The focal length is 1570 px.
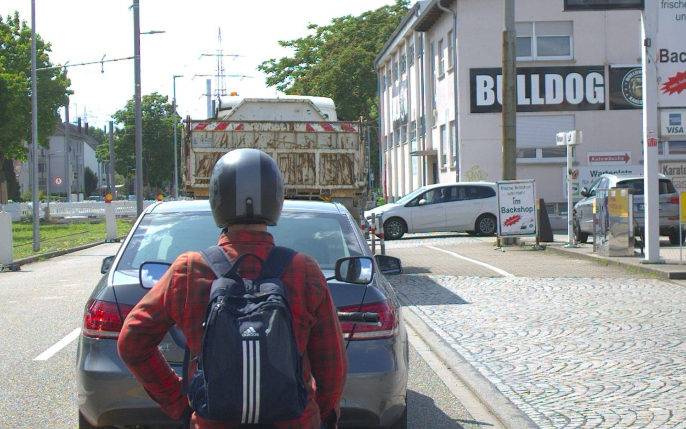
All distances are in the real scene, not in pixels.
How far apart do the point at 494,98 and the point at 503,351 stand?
3560cm

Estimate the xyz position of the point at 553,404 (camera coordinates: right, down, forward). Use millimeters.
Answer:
(1491, 1337, 11168)

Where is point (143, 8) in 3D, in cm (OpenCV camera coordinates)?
(-888, -907, 6980)

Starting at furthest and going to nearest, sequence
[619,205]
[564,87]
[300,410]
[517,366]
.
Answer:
[564,87], [619,205], [517,366], [300,410]

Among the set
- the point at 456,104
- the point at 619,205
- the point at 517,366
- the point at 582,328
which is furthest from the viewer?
the point at 456,104

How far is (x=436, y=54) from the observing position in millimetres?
59530

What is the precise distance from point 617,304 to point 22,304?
25.4ft

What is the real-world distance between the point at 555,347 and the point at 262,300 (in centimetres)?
1027

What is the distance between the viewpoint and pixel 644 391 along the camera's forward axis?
1156cm

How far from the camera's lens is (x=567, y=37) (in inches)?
1965

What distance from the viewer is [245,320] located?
4687 mm

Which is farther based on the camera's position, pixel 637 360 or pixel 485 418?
pixel 637 360

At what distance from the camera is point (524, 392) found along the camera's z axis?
11712 mm

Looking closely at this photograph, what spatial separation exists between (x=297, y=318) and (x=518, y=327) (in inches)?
479

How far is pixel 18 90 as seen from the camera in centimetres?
7466

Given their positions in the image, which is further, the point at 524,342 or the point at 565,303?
the point at 565,303

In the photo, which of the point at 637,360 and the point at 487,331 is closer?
the point at 637,360

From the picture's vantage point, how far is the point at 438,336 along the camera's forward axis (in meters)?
16.3

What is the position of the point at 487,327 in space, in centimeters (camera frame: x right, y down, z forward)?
(156, 121, 1704)

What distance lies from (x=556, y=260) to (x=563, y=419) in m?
18.9

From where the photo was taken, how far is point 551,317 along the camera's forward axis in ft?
58.2

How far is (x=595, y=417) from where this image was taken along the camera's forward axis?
34.0 feet

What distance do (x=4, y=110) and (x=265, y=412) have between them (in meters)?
70.7
